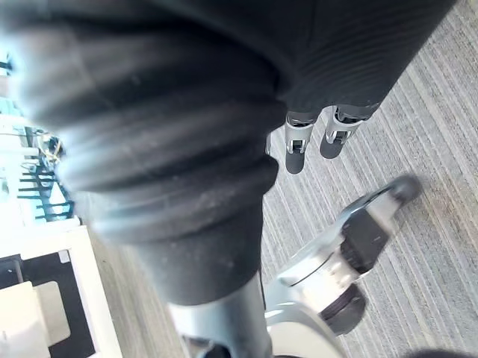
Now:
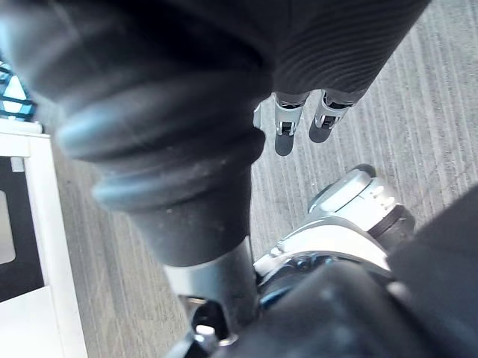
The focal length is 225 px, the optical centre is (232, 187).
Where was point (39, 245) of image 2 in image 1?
[89, 317]
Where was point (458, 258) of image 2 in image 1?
out of view
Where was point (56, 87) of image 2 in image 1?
on the gripper
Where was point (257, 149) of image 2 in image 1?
on the gripper
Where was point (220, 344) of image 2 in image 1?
out of view
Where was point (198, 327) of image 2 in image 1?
out of view
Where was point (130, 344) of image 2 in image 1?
out of view
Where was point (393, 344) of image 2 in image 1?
out of view
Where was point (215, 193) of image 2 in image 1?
on the gripper
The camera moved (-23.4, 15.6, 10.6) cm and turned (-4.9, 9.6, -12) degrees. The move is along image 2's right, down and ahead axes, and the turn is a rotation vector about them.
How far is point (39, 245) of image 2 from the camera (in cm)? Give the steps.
Same point in image 1: (89, 317)
Lens distortion: small
Corrected for the turn = (89, 317) rotated by (4.9, -9.6, 12) degrees = (11, 270)
Shift in x = 11 - 39 = -28 px
Pixels from centre = 11 - 232 = -221 px
Depth = (focal length * move right - pixels from centre * move ahead) / shift = (225 * (-23.4) - (-221) * 10.6) / (-28) = (-5265 - (-2342.6)) / (-28) = -2922.4 / (-28) = 104.4 cm
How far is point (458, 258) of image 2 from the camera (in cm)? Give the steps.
Same point in image 1: out of view, so can't triangulate
Depth by eye ~ 8.3 cm
